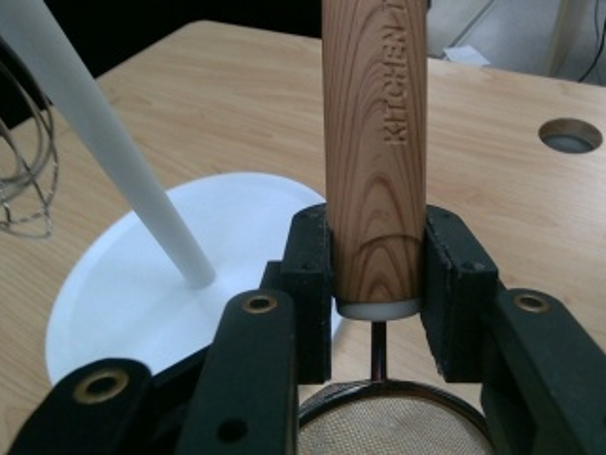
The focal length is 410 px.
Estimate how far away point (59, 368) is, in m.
0.25
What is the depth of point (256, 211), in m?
0.32
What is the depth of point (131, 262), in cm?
30.0
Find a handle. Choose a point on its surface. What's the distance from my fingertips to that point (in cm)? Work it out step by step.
Where the fingertips would meet: at (381, 251), depth ≈ 11.2 cm
Handle: at (374, 29), depth ≈ 8.5 cm
Ahead = object depth − fingertip depth = 8.5 − 11.2 = -2.7 cm
Right of the fingertips ≈ -0.4 cm
Down from the fingertips ≈ -4.8 cm
Distance = √(ahead² + right² + down²) = √((-2.7)² + (-0.4)² + (-4.8)²) = 5.5 cm
